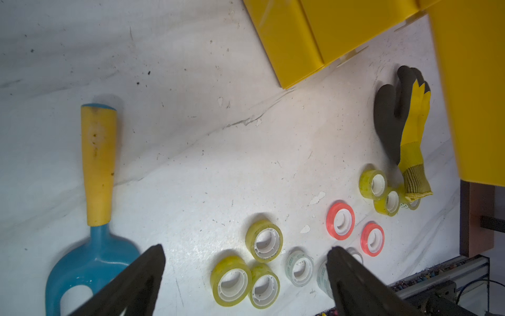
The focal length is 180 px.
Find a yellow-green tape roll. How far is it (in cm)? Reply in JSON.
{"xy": [372, 179], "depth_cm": 29.5}
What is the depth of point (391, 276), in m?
0.34
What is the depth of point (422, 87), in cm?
33.0
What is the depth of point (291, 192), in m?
0.26
